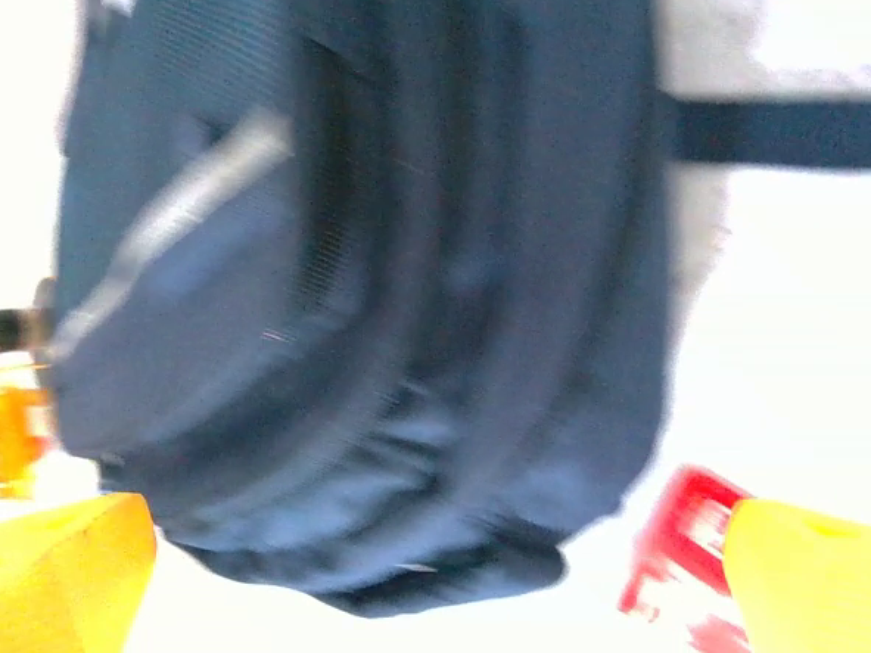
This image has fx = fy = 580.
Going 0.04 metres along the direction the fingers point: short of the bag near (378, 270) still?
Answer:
Yes.
